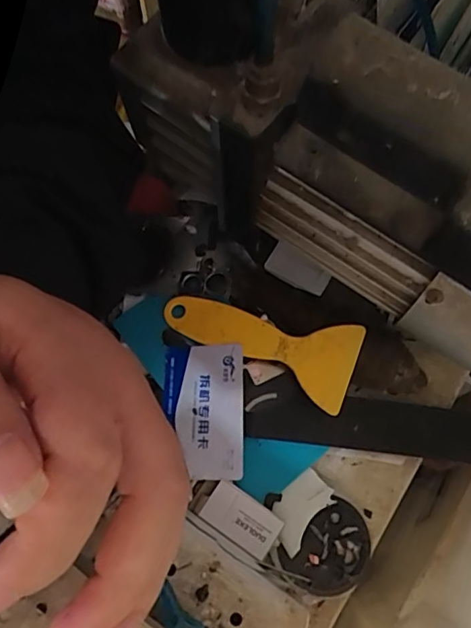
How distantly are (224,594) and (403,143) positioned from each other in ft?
0.75

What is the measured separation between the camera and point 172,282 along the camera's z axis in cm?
36.8

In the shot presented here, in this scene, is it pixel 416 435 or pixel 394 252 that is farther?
pixel 416 435

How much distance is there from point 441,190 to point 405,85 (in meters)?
0.05

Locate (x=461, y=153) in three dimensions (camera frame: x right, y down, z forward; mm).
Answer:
(95, -68, 213)

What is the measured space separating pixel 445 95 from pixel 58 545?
0.22m

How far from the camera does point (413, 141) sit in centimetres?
21.9

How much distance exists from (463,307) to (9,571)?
0.23 meters

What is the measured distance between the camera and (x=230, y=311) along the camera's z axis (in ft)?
1.15

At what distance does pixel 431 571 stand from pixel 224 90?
35.2cm

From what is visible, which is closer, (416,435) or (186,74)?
(186,74)

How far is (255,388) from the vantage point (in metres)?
0.34

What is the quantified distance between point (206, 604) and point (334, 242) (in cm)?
19.7

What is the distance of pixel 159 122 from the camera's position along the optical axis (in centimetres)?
30.1

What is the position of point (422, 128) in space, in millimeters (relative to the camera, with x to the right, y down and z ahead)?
(78, -78, 214)

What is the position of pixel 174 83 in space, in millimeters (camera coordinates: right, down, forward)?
(-32, -123, 273)

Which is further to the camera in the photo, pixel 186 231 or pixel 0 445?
pixel 186 231

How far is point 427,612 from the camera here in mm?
346

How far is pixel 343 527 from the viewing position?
326mm

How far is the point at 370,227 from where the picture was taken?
0.27 metres

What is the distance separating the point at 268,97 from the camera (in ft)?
0.79

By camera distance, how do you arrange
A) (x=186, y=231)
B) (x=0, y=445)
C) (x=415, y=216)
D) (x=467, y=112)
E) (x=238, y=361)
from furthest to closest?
(x=186, y=231), (x=238, y=361), (x=415, y=216), (x=467, y=112), (x=0, y=445)

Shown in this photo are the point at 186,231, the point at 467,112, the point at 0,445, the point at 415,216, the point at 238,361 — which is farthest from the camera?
the point at 186,231
